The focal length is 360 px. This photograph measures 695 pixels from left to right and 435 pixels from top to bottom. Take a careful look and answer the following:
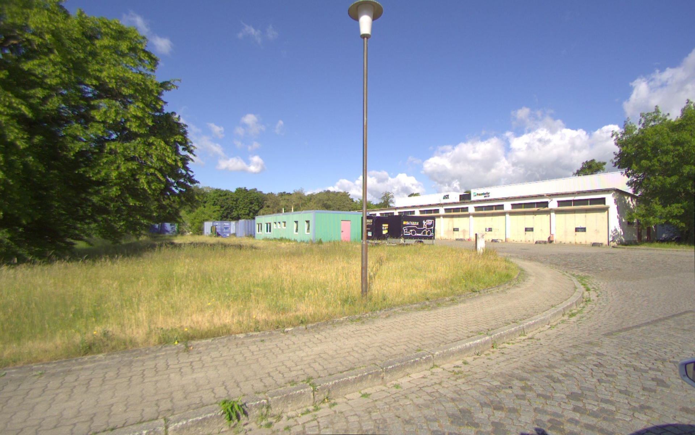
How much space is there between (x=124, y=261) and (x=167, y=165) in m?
5.37

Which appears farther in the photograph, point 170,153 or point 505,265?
point 170,153

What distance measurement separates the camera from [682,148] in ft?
99.6

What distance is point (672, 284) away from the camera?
9928mm

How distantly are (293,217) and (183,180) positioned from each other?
1856 cm

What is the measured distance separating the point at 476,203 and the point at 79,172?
153 ft

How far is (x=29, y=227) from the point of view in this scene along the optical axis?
14.5 metres

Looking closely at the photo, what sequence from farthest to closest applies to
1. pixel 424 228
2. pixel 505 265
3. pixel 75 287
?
pixel 424 228 → pixel 505 265 → pixel 75 287

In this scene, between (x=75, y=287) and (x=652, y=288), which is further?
(x=652, y=288)

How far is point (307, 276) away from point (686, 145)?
121 feet

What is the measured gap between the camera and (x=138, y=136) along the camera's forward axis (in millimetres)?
12991

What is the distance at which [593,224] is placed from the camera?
37839mm

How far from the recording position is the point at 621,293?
8.90m

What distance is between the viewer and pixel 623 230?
124 ft

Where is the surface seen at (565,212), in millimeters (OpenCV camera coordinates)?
(24384, -858, 40329)

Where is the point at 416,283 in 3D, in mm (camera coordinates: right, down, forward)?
(1440, 1311, 7732)

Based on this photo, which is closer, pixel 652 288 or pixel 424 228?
pixel 652 288

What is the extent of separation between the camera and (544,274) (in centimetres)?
1118

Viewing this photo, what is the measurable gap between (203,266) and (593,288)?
425 inches

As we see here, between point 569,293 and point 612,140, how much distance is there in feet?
126

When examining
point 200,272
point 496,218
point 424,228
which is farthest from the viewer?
point 496,218

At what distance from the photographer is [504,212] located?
47.0m

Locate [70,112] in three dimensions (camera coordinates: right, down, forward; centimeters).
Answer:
(-1036, -383, 1321)
